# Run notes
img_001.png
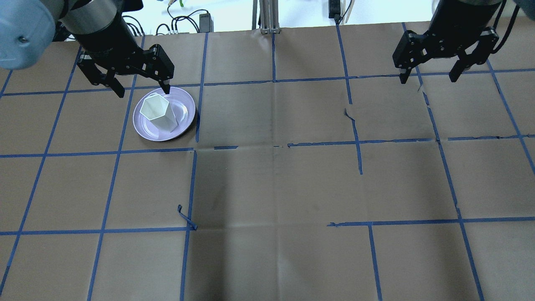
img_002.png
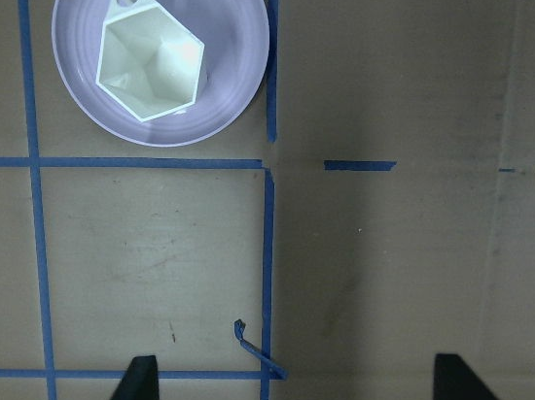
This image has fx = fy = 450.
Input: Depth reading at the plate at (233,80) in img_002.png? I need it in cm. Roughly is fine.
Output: 44
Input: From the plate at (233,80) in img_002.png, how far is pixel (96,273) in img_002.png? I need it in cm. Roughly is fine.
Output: 25
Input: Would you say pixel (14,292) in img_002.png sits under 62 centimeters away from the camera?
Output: Yep.
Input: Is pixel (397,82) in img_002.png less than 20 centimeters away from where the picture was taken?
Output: Nope.
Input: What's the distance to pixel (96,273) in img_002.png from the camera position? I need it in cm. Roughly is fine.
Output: 48
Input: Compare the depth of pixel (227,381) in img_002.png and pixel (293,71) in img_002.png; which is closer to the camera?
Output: pixel (293,71) in img_002.png
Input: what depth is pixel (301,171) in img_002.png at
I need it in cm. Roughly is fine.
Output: 46
